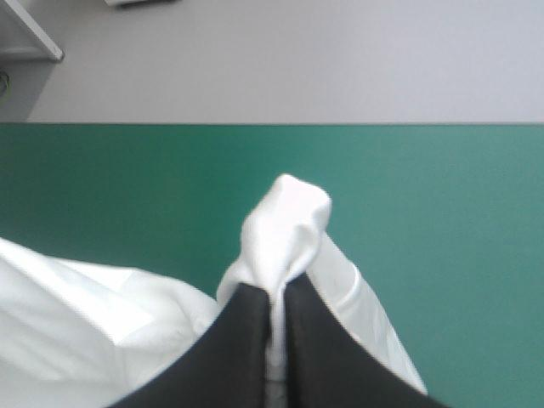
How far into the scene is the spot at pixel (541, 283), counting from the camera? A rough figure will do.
Roughly 0.40 meters.

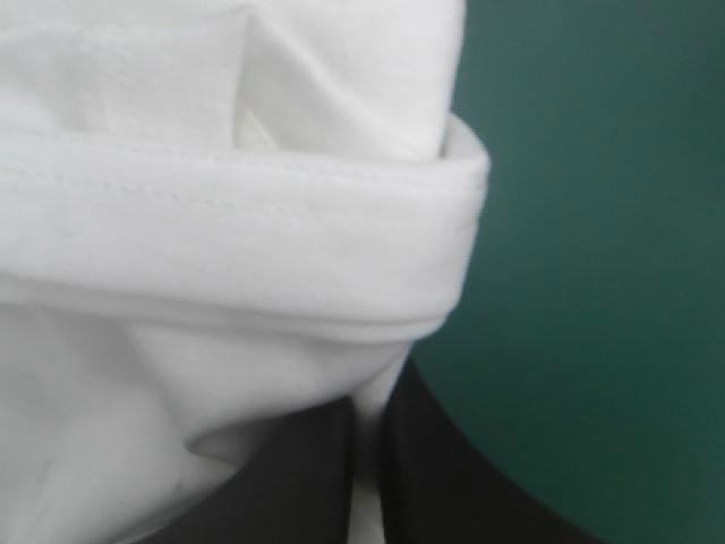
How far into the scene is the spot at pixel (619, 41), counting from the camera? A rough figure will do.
Roughly 0.15 meters.

